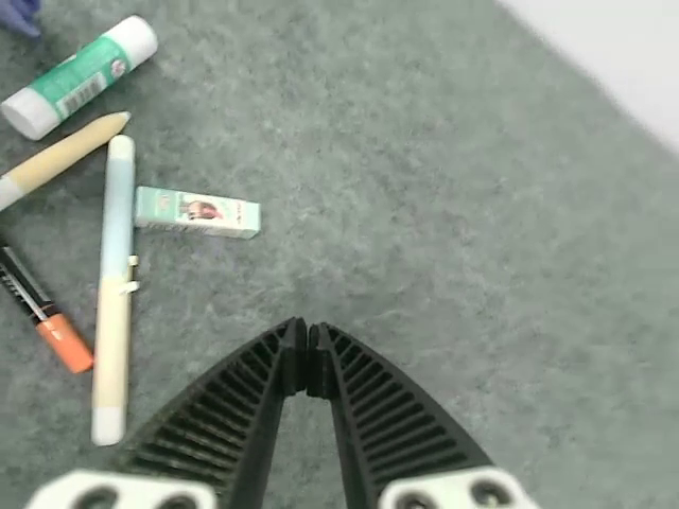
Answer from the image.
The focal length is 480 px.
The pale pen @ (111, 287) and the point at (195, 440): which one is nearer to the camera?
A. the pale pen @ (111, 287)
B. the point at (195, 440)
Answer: B. the point at (195, 440)
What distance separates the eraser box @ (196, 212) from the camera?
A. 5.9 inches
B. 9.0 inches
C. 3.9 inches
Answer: B. 9.0 inches
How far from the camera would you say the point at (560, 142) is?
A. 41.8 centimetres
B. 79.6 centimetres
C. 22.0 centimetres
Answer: A. 41.8 centimetres
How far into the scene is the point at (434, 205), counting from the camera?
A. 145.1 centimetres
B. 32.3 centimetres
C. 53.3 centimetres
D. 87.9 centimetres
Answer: B. 32.3 centimetres
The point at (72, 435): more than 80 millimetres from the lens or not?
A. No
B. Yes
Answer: B. Yes
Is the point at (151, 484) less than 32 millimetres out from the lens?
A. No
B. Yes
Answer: A. No
